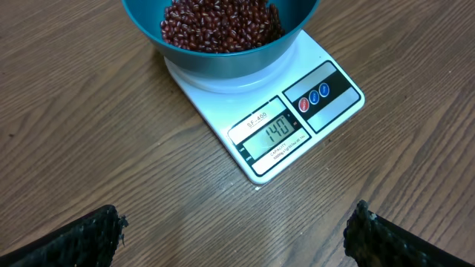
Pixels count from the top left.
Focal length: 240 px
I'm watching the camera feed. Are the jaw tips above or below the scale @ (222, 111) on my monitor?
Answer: below
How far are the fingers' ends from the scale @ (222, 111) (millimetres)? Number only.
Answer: 159
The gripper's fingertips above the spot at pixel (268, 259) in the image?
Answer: yes
